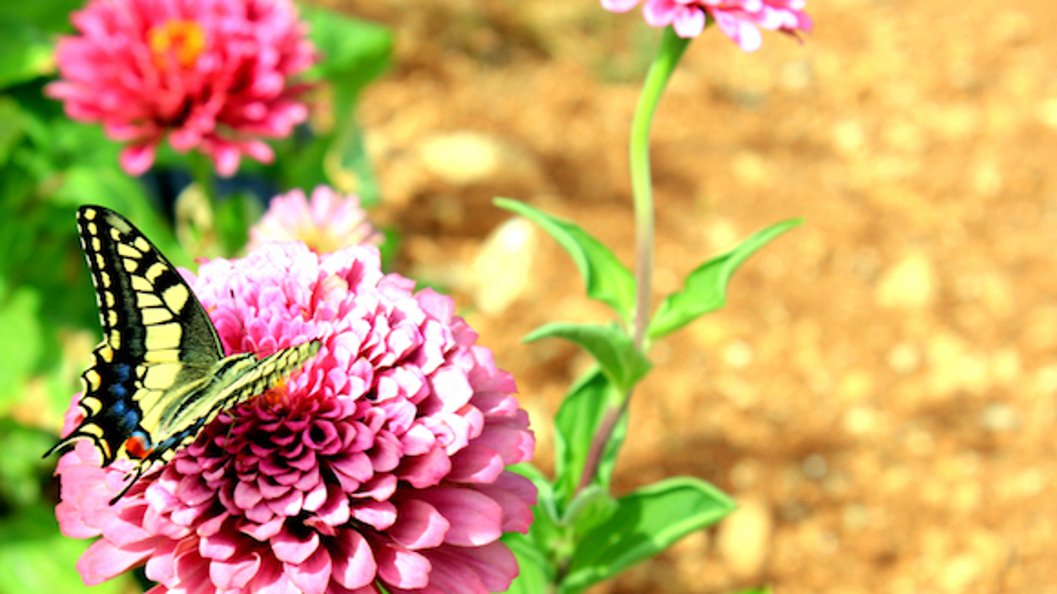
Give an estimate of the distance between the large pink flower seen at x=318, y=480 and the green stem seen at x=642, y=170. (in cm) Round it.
approximately 11 cm
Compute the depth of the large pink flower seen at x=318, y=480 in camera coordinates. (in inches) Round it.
approximately 12 in
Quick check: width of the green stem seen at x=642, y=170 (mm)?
approximately 4 mm
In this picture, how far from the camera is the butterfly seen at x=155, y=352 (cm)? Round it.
approximately 31 cm
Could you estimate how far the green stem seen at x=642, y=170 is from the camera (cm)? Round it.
approximately 34 cm
